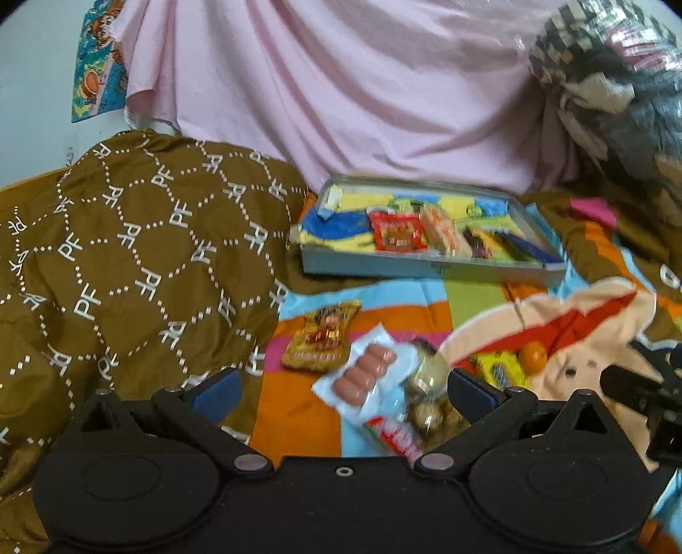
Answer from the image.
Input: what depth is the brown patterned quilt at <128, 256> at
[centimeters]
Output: Approximately 29.1 cm.
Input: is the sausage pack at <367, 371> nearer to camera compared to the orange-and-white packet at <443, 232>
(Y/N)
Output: Y
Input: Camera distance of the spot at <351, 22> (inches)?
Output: About 17.1 in.
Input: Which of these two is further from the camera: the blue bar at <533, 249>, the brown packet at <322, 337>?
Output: Probably the blue bar.
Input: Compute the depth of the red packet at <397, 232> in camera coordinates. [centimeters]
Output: Estimated at 43.4 cm.
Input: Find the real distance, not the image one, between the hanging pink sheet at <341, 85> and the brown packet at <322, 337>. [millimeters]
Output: Around 468 mm, point to point.
